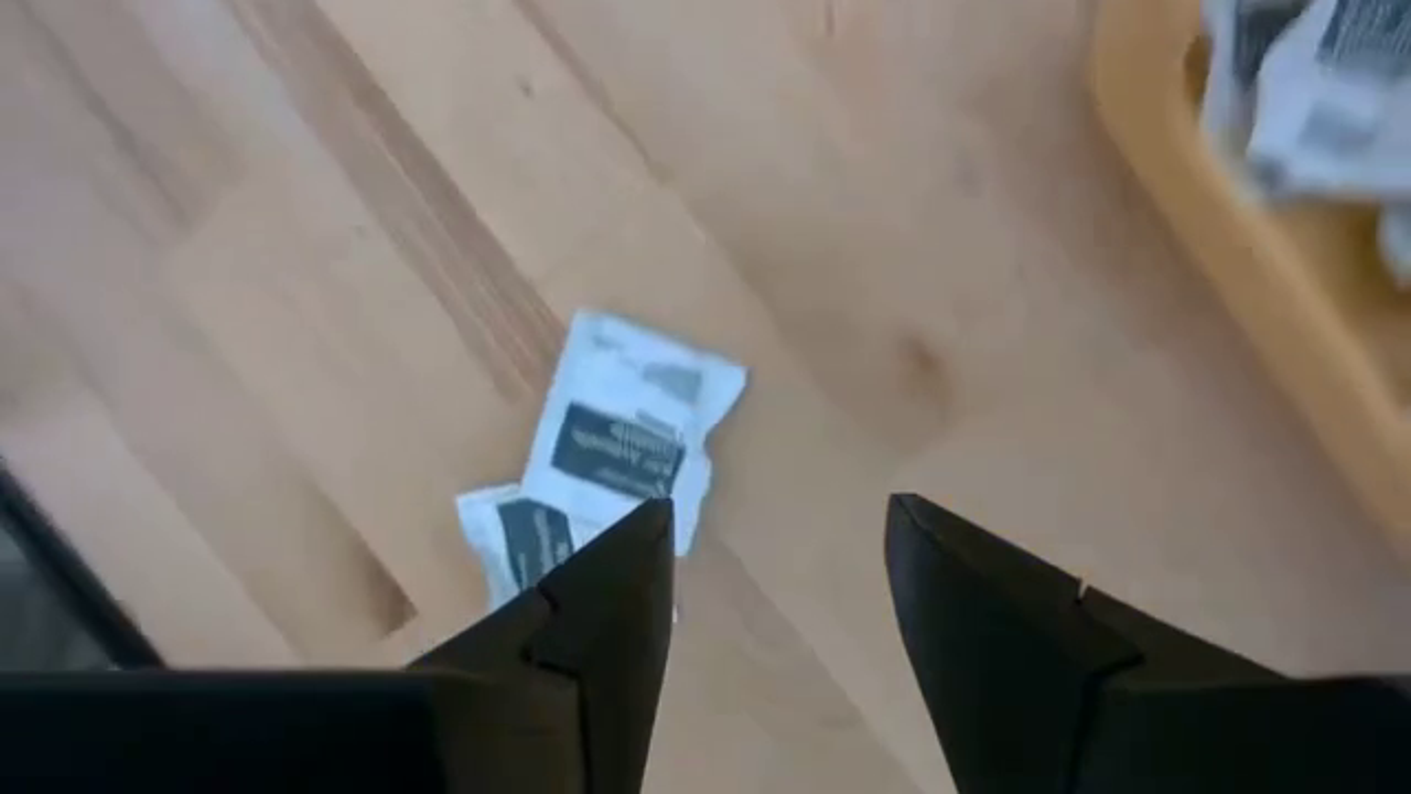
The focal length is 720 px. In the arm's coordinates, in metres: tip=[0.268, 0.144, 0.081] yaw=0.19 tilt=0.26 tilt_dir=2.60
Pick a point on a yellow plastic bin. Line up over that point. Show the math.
Yellow plastic bin: pixel (1290, 261)
Where the gripper would land: (813, 412)
Error right in the image ≈ 0.110 m
Error up in the image ≈ 0.040 m
Image right, in the arm's axes = (cos(yaw), sin(yaw)) = (cos(0.19), sin(0.19)) = (0.982, 0.189)
Image up, in the arm's axes = (-sin(yaw), cos(yaw)) = (-0.189, 0.982)
Move = error right × image right + error up × image up = 0.110 × (0.982, 0.189) + 0.040 × (-0.189, 0.982) = (0.100, 0.060) m
Target = tip + move = (0.268, 0.144) + (0.100, 0.060) = (0.368, 0.204) m
Length of the move = √(0.100² + 0.060²) = 0.117 m
Already lined up (within 0.02 m)? 0.117 ≥ 0.02, so no
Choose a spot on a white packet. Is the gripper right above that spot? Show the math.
White packet: pixel (644, 389)
Where the gripper would land: (813, 412)
Error right in the image ≈ -0.046 m
Error up in the image ≈ 0.006 m
Image right, in the arm's axes = (cos(yaw), sin(yaw)) = (cos(0.19), sin(0.19)) = (0.982, 0.189)
Image up, in the arm's axes = (-sin(yaw), cos(yaw)) = (-0.189, 0.982)
Move = error right × image right + error up × image up = -0.046 × (0.982, 0.189) + 0.006 × (-0.189, 0.982) = (-0.046, -0.003) m
Target = tip + move = (0.268, 0.144) + (-0.046, -0.003) = (0.222, 0.141) m
Length of the move = √((-0.046)² + (-0.003)²) = 0.046 m
Lined up (within 0.02 m)? 0.046 ≥ 0.02, so no
